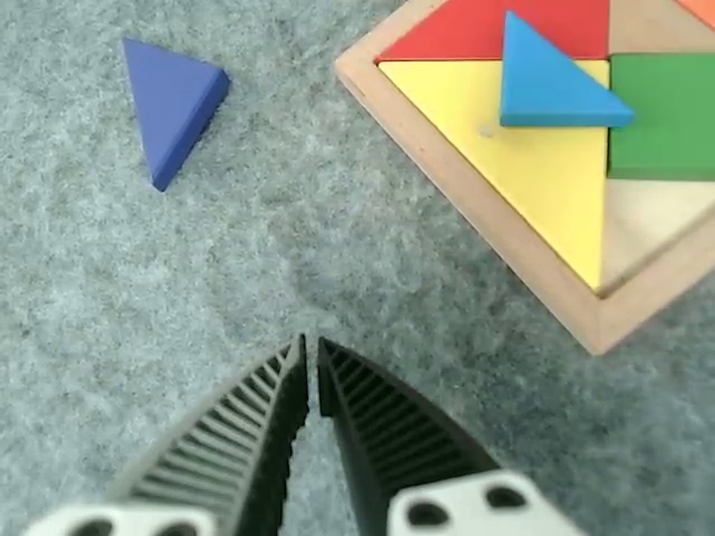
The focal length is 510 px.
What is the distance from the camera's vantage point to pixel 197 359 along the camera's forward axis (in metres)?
0.169

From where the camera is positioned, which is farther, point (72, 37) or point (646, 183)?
point (72, 37)

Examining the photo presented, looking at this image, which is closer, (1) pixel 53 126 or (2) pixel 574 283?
(2) pixel 574 283

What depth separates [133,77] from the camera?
0.192m

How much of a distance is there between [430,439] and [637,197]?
0.321 feet

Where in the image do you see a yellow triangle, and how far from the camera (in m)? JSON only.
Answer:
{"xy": [536, 169], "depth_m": 0.149}

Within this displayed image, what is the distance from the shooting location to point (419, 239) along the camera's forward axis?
0.160m

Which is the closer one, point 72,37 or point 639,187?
point 639,187

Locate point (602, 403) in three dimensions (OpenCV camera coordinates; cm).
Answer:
(7.0, 3.7, 14.1)

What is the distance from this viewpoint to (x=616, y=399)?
5.52 inches

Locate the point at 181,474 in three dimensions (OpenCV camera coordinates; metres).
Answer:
(-0.028, 0.034, 0.085)

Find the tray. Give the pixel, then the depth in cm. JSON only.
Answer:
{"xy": [470, 201], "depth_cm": 15.3}

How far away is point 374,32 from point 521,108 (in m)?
0.059

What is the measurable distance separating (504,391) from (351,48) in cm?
12.2

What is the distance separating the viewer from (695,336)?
138 millimetres

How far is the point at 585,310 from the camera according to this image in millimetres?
141

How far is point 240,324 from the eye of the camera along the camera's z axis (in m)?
0.168

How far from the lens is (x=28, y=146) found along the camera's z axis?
0.200 metres

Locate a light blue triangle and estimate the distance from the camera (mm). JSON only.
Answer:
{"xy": [553, 84], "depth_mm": 146}

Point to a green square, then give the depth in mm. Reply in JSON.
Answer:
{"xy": [670, 116], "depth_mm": 142}

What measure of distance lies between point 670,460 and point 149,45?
220 mm
